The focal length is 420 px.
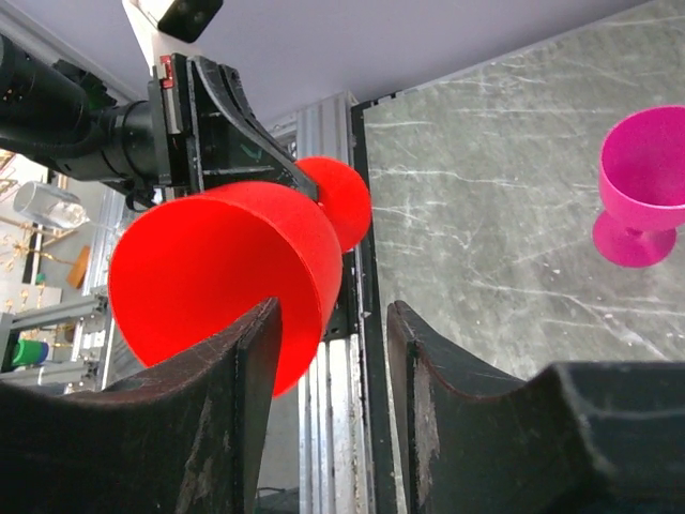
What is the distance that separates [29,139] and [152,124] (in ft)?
0.269

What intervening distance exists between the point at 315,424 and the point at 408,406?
0.461 m

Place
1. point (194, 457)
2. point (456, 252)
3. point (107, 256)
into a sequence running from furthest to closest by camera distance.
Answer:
point (107, 256) > point (456, 252) > point (194, 457)

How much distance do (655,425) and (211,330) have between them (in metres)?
0.178

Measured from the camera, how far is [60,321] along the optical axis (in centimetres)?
80.2

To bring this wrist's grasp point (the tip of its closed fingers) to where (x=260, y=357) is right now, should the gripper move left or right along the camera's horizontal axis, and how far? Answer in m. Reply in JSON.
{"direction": "left", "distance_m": 0.023}

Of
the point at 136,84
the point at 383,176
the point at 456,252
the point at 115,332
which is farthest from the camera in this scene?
the point at 115,332

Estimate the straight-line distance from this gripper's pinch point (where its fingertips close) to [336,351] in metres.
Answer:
0.410

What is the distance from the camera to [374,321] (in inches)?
21.37

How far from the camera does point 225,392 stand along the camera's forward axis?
0.296ft

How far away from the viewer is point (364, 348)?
0.536 m

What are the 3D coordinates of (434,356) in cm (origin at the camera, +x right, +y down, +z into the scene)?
(1.8, 2.2, 9.1)

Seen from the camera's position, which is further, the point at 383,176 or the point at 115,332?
the point at 115,332

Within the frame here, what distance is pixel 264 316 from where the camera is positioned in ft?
0.430

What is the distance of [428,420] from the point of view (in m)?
0.082

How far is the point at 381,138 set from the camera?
625 millimetres

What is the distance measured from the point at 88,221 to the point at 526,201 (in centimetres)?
74.2

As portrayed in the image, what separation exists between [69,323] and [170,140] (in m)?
0.723

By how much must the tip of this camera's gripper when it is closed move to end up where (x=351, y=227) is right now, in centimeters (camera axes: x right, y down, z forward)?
(0.4, -3.5, 14.6)

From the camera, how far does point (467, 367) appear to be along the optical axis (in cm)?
8.3

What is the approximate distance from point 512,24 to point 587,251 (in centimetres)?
33.2

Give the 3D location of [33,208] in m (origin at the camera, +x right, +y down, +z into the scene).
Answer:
(-0.517, -0.075, 0.679)

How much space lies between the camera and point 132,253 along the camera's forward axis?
0.500 feet

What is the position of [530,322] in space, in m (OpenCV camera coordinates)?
(0.196, 0.075, 0.458)

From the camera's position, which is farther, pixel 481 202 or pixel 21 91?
pixel 481 202

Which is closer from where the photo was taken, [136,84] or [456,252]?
[456,252]

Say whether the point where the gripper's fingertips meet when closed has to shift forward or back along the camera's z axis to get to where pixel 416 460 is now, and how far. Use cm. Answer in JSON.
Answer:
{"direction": "back", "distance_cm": 5.3}
